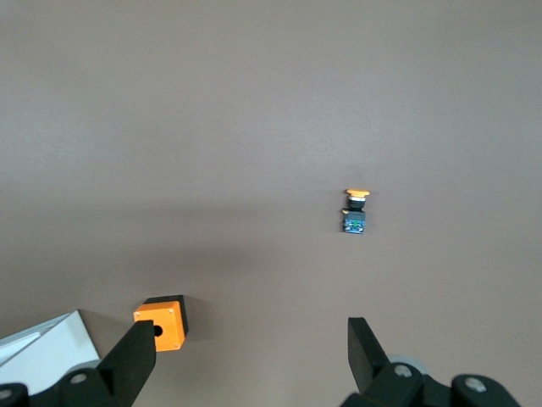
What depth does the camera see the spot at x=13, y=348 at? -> 22.0 inches.
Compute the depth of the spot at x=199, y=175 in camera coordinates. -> 23.8 inches.
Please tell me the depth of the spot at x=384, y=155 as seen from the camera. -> 23.4 inches.
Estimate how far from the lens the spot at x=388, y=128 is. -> 23.2 inches.
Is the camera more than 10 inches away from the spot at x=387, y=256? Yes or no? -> Yes.
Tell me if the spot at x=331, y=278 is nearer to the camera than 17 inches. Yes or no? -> No.
